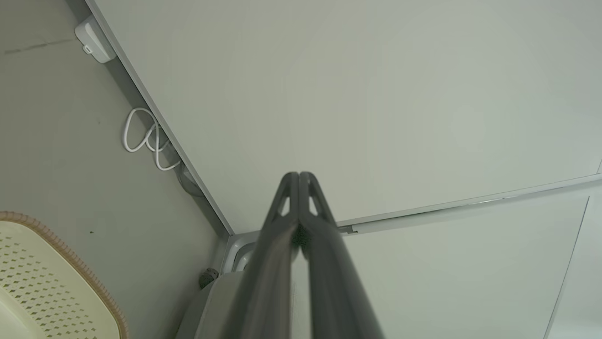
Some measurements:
- Say how far the point at x=171, y=220 is from the basket seen at x=35, y=297. (Unit: centimetres) Number only.
= 40.0
- Find the depth of the point at x=229, y=111. (Unit: centimetres) Number only.
= 70.1
- please estimate depth for the basket seen at x=35, y=297
(Unit: centimetres) Number only.
= 38.7
- Say the depth of the point at x=498, y=89. (Unit: centimetres) Number only.
= 62.9
- What is the distance between the point at x=498, y=89 and the point at x=240, y=221, measured point to point in centimetres? Number only.
= 83.6
